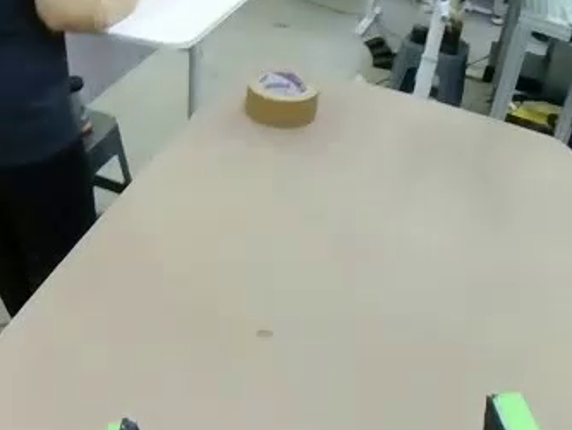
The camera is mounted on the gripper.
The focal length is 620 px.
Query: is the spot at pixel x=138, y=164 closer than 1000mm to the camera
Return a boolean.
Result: false
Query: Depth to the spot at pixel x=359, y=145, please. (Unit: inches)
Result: 35.5in
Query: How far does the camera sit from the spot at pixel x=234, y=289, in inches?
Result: 25.8in
